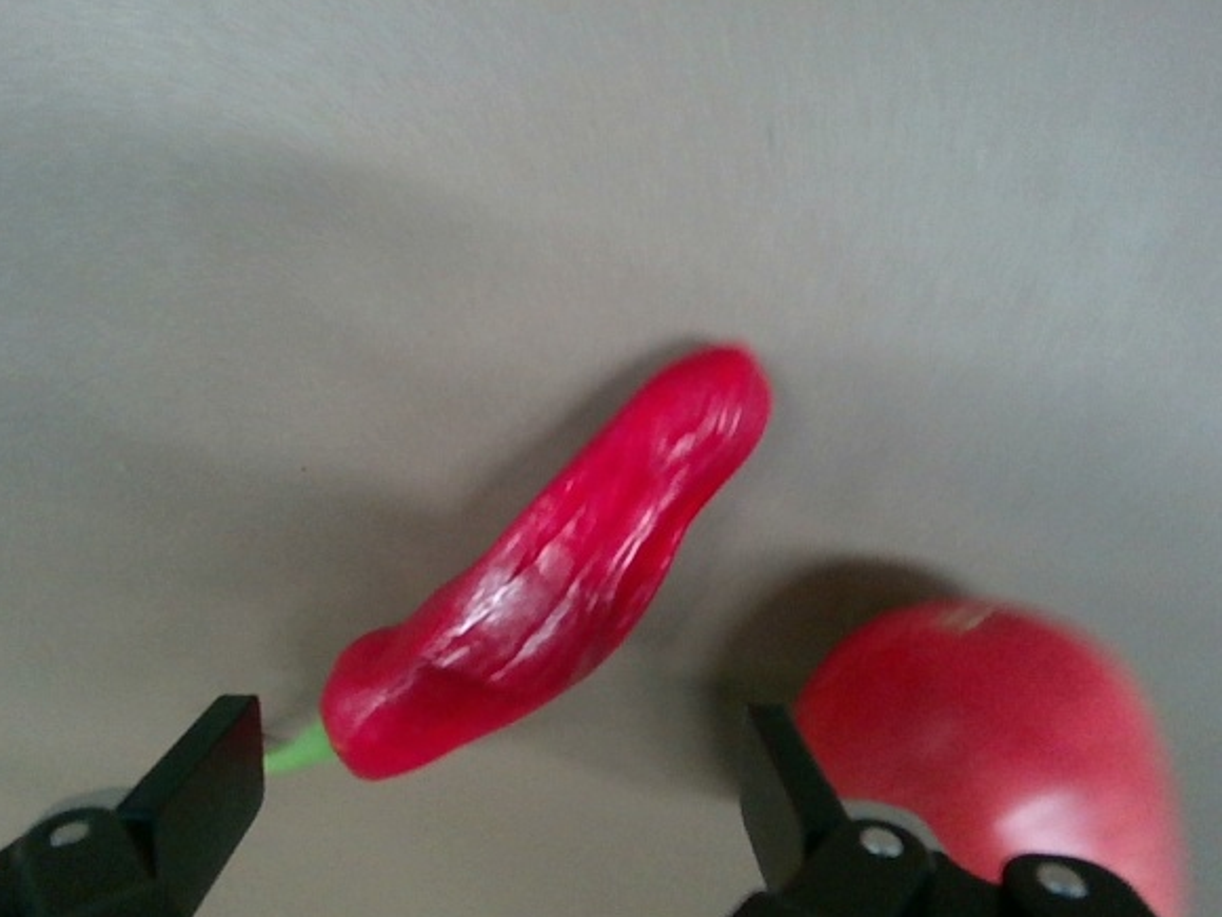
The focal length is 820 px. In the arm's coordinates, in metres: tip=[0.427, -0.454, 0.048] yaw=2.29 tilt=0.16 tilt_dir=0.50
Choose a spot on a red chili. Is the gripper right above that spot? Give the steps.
Red chili: at (561, 559)
Going straight down, the gripper lands at: (512, 693)
Offset right in the picture ~ 0.012 m
Offset up in the picture ~ 0.031 m
Picture right, in the arm's axes = (cos(yaw), sin(yaw)) = (cos(2.29), sin(2.29)) = (-0.659, 0.752)
Picture up, in the arm's axes = (-sin(yaw), cos(yaw)) = (-0.752, -0.659)
Move = offset right * picture right + offset up * picture up = 0.012 * (-0.659, 0.752) + 0.031 * (-0.752, -0.659) = (-0.031, -0.011) m
Target = tip + move = (0.427, -0.454) + (-0.031, -0.011) = (0.396, -0.465) m
Distance to move = sqrt((-0.031)**2 + (-0.011)**2) = 0.033 m
Lined up (within 0.02 m)? 0.033 >= 0.02, so no
